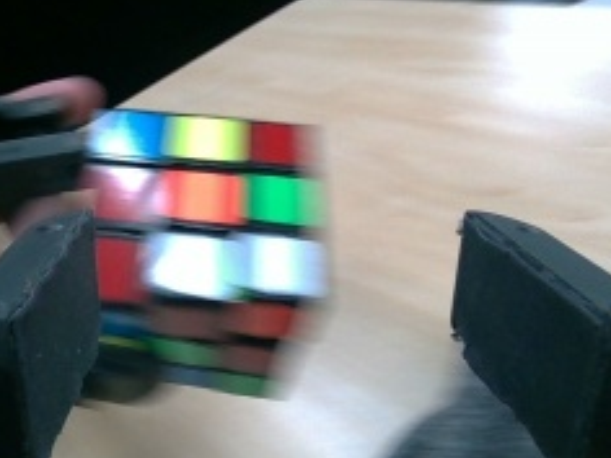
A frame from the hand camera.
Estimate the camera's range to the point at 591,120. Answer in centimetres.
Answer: 36.5 cm
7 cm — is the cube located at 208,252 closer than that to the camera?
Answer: no
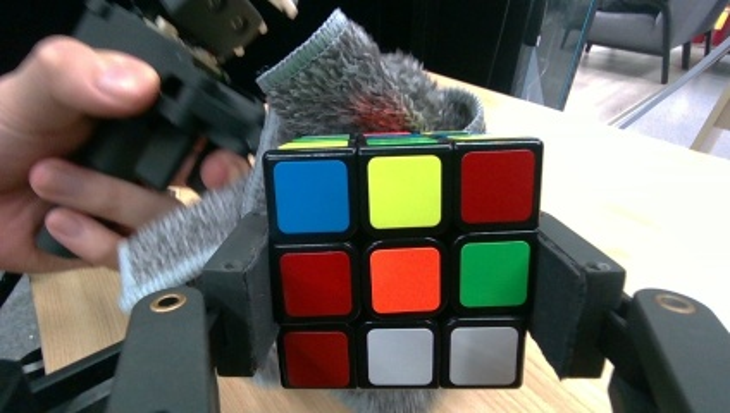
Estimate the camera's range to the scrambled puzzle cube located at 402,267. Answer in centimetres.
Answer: 8.3 cm
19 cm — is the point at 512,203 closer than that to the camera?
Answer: yes
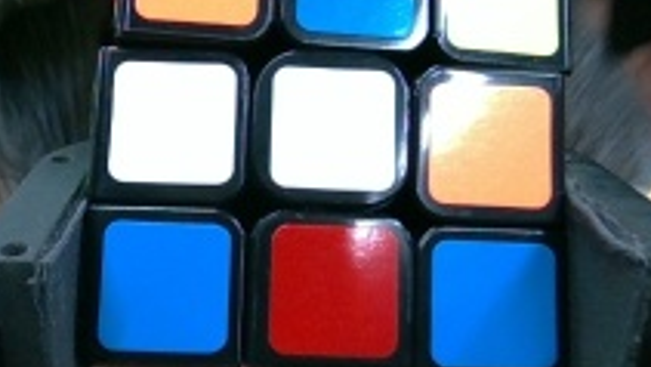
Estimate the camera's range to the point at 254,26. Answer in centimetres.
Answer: 8.4 cm
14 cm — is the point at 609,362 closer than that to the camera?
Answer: yes
